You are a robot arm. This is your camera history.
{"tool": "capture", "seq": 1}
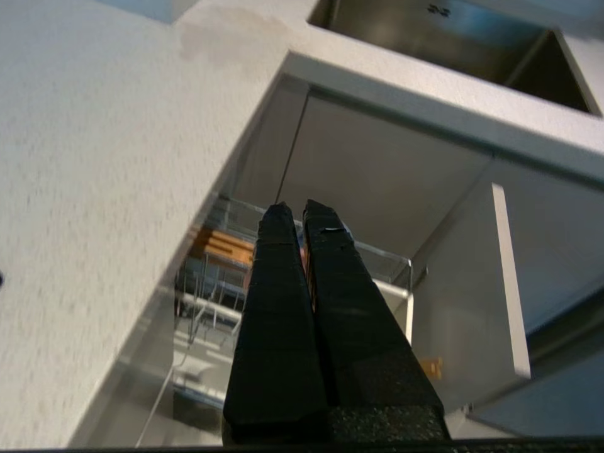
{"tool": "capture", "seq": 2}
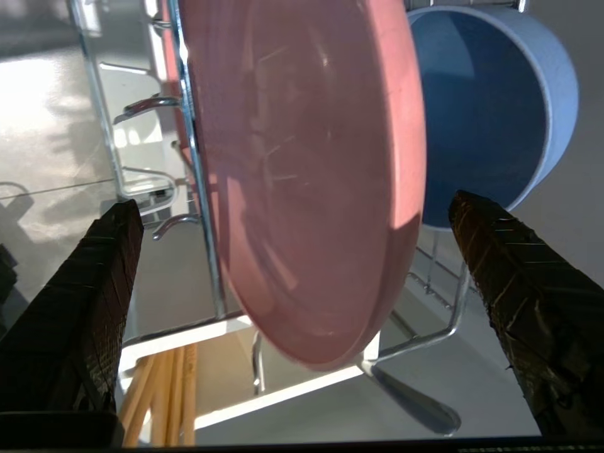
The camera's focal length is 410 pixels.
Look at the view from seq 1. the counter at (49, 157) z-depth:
12.9 inches
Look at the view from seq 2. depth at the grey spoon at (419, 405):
9.2 inches
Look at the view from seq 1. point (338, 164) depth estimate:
28.9 inches
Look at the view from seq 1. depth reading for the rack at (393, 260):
28.7 inches
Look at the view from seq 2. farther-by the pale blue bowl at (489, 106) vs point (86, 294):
4.3 inches
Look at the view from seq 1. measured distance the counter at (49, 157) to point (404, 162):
20.9 inches
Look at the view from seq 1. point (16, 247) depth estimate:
10.7 inches
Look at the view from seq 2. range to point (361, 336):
5.0 inches
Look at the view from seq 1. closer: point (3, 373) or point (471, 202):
Point (3, 373)
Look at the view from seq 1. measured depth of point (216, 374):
34.7 inches
